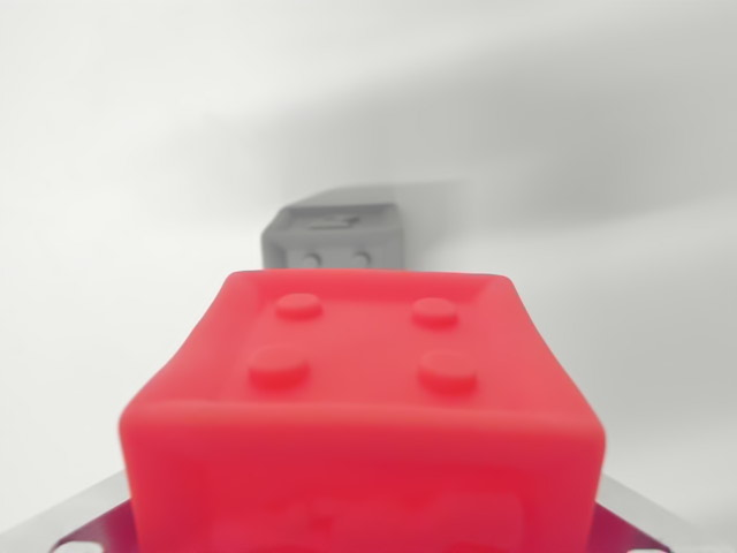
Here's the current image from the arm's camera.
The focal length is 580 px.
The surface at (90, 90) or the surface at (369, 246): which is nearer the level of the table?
the surface at (90, 90)
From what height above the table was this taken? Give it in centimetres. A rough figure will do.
approx. 27cm
